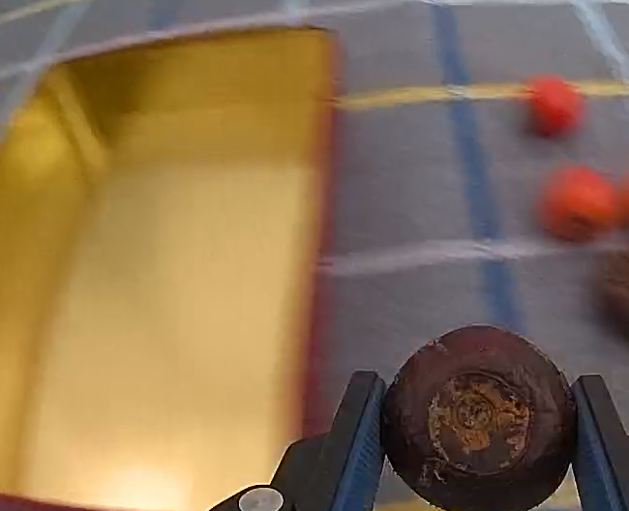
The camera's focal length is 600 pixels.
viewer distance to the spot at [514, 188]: 10 inches
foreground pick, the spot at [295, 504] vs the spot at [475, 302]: The spot at [295, 504]
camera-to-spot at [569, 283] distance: 9 inches
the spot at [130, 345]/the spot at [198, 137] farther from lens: The spot at [198, 137]
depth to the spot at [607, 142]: 11 inches
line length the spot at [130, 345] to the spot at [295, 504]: 7 inches
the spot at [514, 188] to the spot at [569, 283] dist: 2 inches
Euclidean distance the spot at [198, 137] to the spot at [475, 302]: 7 inches
